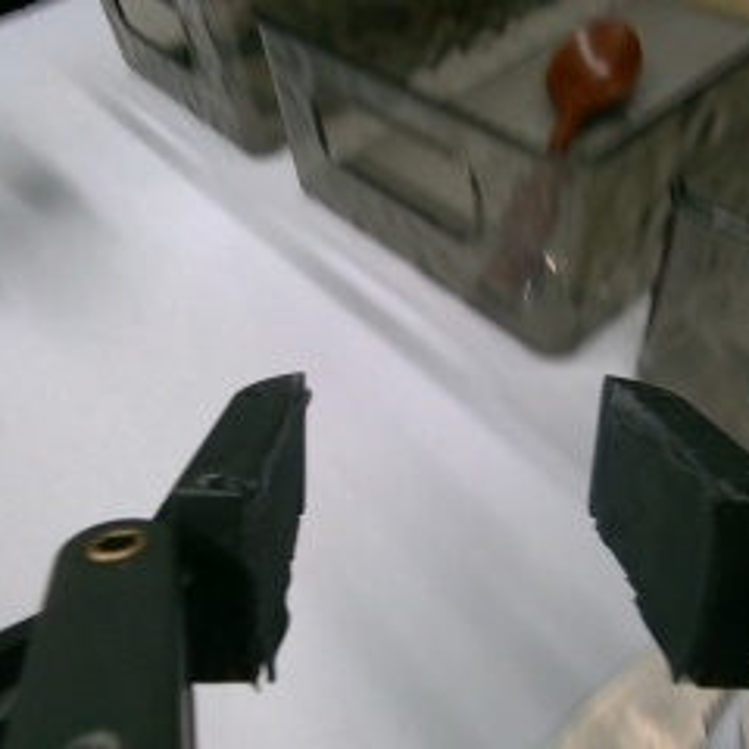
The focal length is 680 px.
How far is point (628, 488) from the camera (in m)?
0.091
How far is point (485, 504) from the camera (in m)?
0.194
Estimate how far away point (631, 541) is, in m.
0.090
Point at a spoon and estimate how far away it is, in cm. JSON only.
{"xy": [591, 73], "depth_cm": 29.7}
